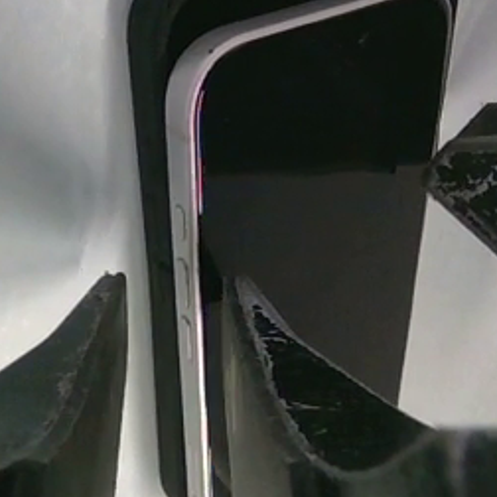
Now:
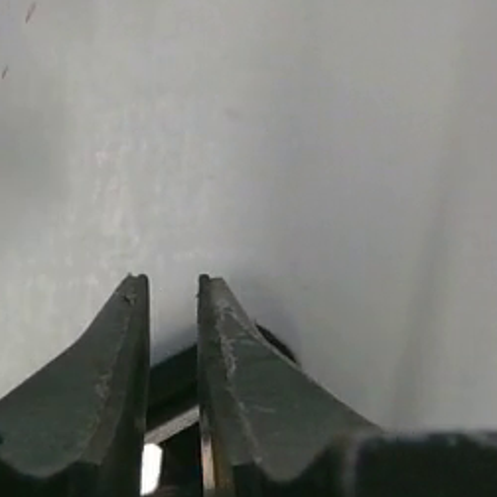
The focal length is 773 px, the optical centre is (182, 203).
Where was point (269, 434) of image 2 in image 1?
on the gripper
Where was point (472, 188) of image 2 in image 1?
out of view
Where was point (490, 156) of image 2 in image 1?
out of view
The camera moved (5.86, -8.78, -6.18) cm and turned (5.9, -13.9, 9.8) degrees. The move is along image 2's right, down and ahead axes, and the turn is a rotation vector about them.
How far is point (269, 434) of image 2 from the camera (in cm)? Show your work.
In image 1: it moves with the camera, so can't triangulate
Estimated depth ~ 7.5 cm
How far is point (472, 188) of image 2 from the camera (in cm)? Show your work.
In image 1: out of view, so can't triangulate
Estimated depth ~ 23.9 cm
